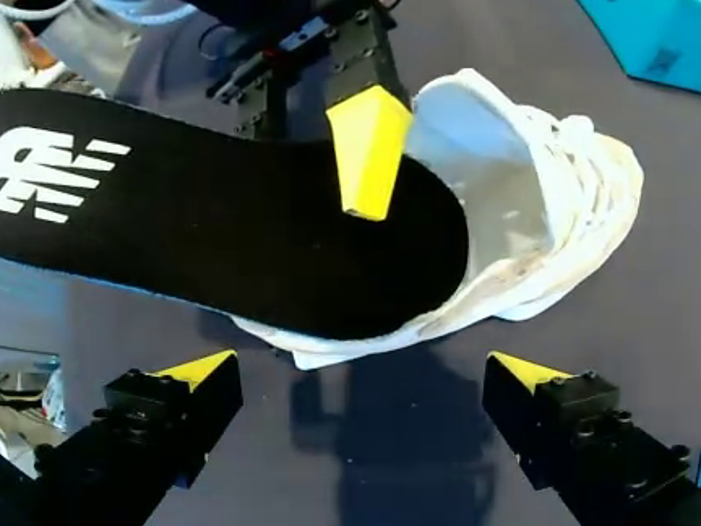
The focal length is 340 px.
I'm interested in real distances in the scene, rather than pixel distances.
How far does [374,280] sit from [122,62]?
1.20 m

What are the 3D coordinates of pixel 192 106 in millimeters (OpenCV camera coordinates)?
(-169, -161, 304)

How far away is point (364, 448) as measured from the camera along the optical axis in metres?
0.21

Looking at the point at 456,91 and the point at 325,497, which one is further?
the point at 325,497

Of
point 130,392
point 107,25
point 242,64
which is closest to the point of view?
point 130,392

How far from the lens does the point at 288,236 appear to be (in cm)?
10.0

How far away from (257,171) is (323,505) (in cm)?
23.2

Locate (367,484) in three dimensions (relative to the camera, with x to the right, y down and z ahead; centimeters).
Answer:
(1.0, 15.7, 20.5)

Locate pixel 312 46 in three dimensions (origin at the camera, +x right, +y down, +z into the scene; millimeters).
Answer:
(-19, -100, 136)

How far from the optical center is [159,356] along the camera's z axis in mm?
246

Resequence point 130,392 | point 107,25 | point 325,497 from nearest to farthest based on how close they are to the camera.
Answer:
point 130,392 → point 325,497 → point 107,25

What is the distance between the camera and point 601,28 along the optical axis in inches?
10.09

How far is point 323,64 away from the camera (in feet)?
0.96

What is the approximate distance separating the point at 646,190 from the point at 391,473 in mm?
317

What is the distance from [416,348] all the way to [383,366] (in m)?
0.03

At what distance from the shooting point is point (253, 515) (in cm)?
20.7

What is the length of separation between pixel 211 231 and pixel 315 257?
3.5 centimetres

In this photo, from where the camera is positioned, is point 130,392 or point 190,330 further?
point 190,330

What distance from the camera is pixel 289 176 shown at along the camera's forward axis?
10.1cm

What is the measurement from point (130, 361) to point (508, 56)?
1.507 feet

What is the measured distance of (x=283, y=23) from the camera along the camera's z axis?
0.12 metres

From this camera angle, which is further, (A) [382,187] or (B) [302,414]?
(B) [302,414]

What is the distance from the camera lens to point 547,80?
0.26m
